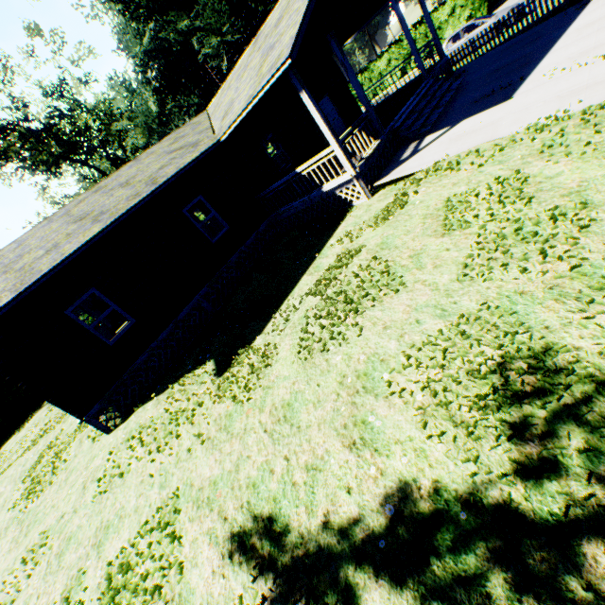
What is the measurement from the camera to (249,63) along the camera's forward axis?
1184 centimetres

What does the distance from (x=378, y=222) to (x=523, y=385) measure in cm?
581

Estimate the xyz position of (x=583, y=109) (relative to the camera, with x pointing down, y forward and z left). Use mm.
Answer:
(-3732, 5840, -5429)

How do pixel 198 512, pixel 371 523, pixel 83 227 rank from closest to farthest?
pixel 371 523
pixel 198 512
pixel 83 227

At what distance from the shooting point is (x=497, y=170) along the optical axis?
19.3 feet

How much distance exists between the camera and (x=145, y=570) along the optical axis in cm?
423

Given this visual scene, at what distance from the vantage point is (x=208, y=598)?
11.4 feet

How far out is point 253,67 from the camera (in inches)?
420

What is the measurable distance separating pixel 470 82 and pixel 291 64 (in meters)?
8.01

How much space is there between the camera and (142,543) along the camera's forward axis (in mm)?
4766

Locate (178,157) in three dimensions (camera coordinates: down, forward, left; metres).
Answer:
(-5.42, 11.29, 4.64)

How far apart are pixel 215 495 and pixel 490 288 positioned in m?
4.92

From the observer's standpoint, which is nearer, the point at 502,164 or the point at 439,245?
the point at 439,245

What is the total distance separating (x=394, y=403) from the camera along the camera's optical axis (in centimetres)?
378

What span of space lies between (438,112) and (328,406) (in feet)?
37.9

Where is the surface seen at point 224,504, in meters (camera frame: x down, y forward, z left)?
(2.84, 4.26, 1.10)

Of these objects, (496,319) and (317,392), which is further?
(317,392)

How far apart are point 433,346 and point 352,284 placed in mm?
2588

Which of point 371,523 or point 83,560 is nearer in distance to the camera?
point 371,523

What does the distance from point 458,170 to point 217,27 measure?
55.2 metres

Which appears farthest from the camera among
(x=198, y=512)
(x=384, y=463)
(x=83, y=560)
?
(x=83, y=560)

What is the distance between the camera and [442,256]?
5.13m

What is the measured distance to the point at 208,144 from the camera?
1089 cm
